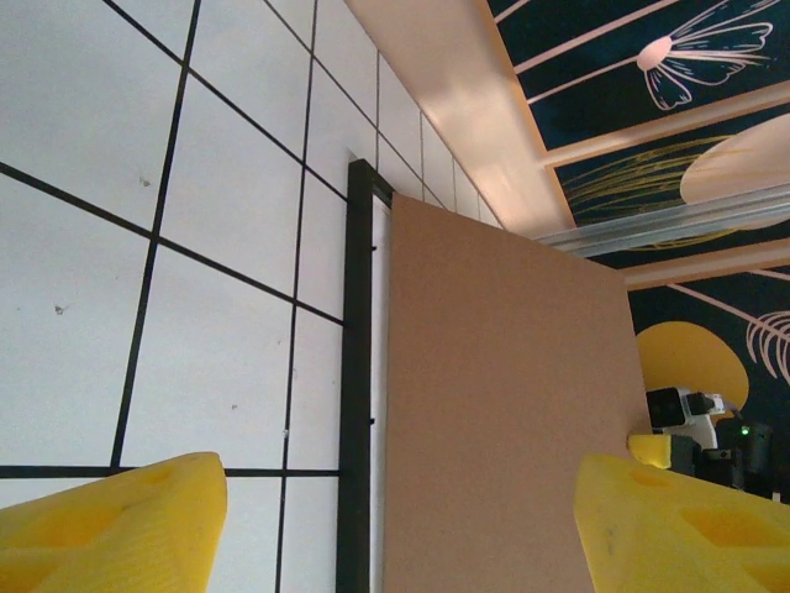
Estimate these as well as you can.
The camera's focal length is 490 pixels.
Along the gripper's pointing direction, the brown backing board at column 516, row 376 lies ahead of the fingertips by 27.8 cm.
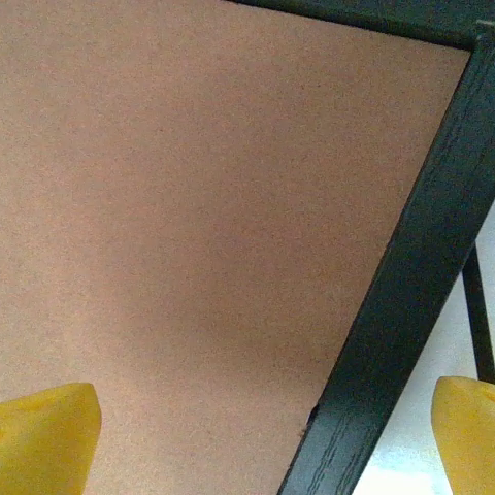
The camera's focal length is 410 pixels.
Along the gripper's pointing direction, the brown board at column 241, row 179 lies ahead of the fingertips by 4.6 cm.
